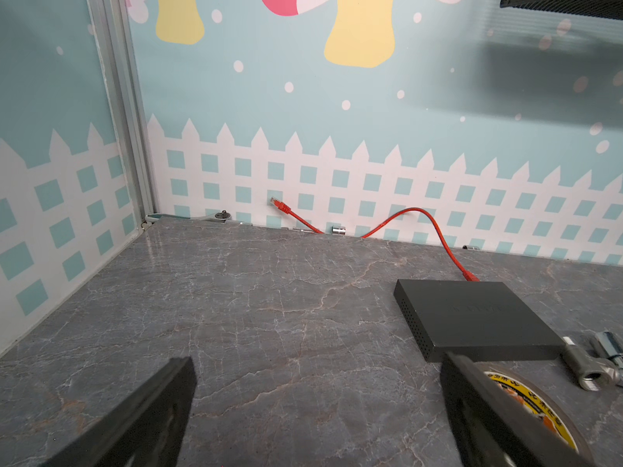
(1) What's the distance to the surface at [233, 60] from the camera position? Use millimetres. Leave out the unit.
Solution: 399
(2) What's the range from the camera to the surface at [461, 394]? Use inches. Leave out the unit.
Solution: 3.3
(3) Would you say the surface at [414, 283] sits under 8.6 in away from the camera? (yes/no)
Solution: No
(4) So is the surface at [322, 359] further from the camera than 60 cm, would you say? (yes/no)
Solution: No
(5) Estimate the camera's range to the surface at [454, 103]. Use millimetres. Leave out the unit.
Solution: 423
